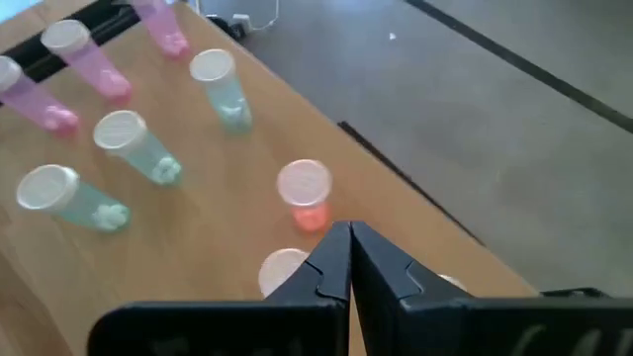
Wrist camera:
which one is more distant point (613, 237) or point (387, 335) point (613, 237)
Which object lies further away from the lens, point (573, 263) or point (263, 208)? point (573, 263)
What's the distance to point (350, 333) from the camera position? 19.2 cm
Find out if point (202, 283) is farther than 40 cm from the camera
Return a boolean. false
Tell me the distance between point (202, 283) and point (387, 335). 17.1 cm
